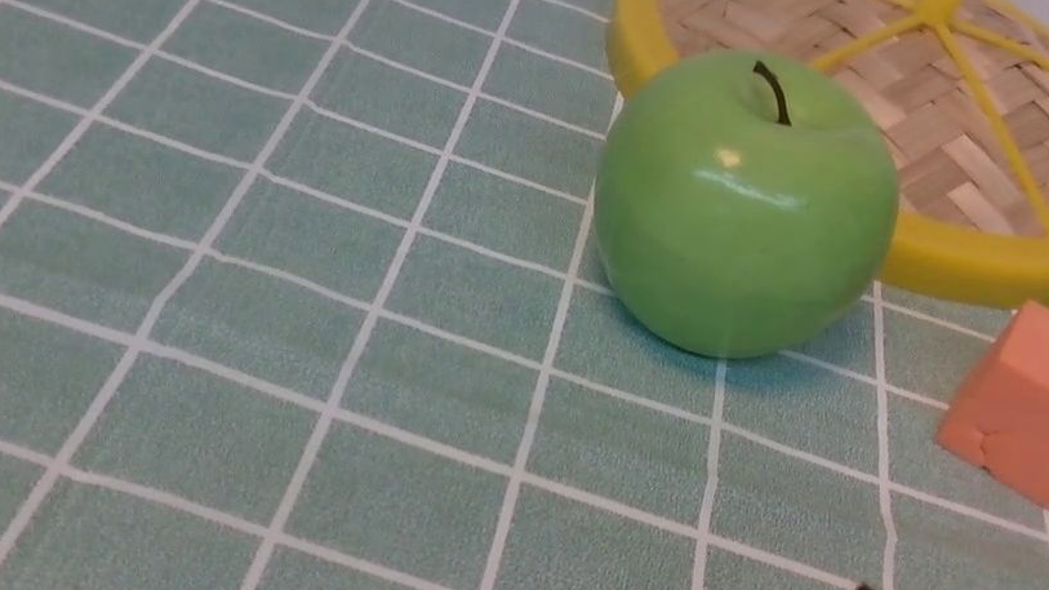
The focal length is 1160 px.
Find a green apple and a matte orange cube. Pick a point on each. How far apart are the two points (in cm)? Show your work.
Green apple: pixel (745, 198), depth ≈ 28.4 cm
Matte orange cube: pixel (1036, 417), depth ≈ 30.9 cm
Offset across the image ≈ 9.8 cm
Depth offset = 30.9 - 28.4 = 2.5 cm
Total distance = √(offset across the image² + depth offset²) = √(9.8² + 2.5²) = 10.1 cm
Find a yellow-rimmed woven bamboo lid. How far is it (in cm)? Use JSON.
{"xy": [1026, 149], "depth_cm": 40.5}
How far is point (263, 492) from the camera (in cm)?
26.0
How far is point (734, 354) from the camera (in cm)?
31.6
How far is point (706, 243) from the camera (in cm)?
28.9
